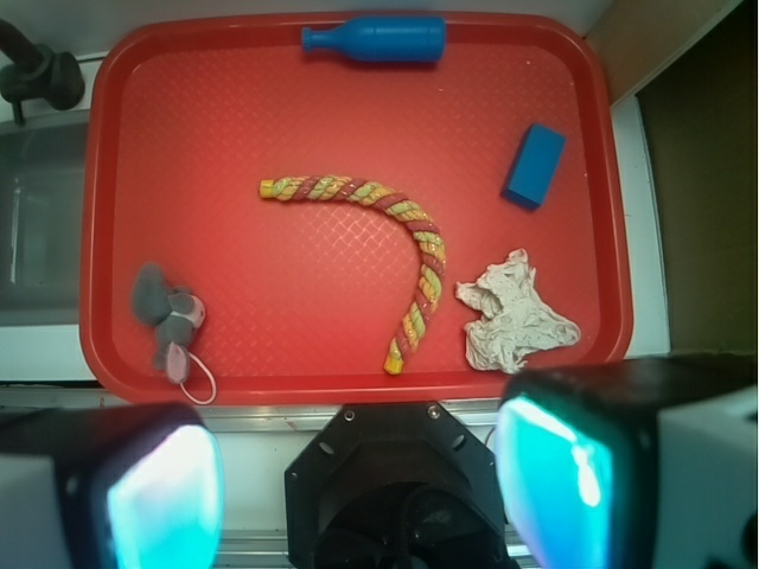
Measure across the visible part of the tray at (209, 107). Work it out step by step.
Real span ≈ 40.3 cm
Edges: (86, 210), (621, 206)
Span in pixels = sqrt((621 - 86)^2 + (210 - 206)^2) = 535 px
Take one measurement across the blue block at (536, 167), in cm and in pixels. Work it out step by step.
Real span ≈ 2.9 cm
Edges: (517, 160), (552, 174)
Span in pixels = sqrt((552 - 517)^2 + (174 - 160)^2) = 38 px
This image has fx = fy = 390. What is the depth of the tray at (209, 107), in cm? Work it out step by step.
Depth = focal length * real span / span in pixels = 390 * 40.3 / 535 = 29.4 cm
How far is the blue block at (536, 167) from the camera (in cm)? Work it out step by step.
Depth = focal length * real span / span in pixels = 390 * 2.9 / 38 = 29.8 cm
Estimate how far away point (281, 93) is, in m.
0.30
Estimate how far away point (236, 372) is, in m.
0.28
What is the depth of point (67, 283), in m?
0.30
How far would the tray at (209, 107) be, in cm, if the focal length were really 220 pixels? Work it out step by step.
Depth = focal length * real span / span in pixels = 220 * 40.3 / 535 = 16.6 cm
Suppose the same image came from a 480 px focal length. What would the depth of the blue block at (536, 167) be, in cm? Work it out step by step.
Depth = focal length * real span / span in pixels = 480 * 2.9 / 38 = 36.6 cm
